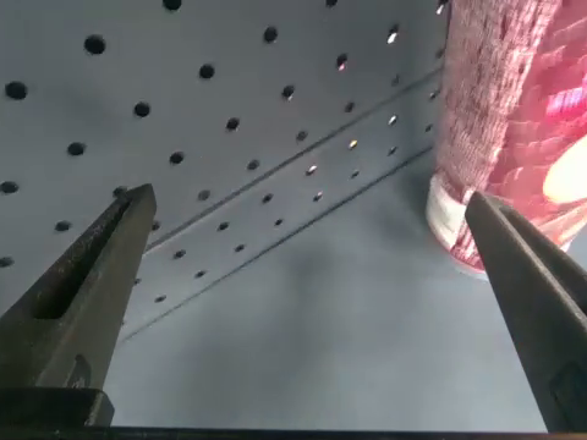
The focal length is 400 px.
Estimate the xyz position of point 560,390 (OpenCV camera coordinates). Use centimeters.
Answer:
(5.4, 3.5, 8.4)

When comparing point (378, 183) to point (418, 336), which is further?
point (378, 183)

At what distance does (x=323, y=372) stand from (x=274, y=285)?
51 millimetres

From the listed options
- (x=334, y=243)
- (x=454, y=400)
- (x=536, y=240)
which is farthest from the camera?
(x=334, y=243)

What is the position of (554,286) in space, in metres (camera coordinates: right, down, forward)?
(0.055, 0.014, 0.087)

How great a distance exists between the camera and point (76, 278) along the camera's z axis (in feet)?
0.289

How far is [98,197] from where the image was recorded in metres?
0.146

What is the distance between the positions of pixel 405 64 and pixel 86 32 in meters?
0.130

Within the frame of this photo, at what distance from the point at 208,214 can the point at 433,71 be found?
12.5 cm

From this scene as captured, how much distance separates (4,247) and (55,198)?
2.6cm

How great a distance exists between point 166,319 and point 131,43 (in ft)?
0.484

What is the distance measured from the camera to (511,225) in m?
0.106

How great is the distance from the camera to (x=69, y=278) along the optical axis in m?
0.087

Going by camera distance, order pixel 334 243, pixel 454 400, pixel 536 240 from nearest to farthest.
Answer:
pixel 536 240
pixel 454 400
pixel 334 243

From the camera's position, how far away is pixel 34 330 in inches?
2.89

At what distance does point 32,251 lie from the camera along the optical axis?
0.480 ft

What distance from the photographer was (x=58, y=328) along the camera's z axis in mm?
75

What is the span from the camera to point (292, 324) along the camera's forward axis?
202 mm

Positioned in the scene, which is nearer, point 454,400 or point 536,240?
point 536,240

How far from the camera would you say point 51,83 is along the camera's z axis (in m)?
0.111

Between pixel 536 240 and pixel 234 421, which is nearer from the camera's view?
pixel 536 240

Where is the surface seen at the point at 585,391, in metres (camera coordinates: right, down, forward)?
(0.055, 0.032, 0.077)
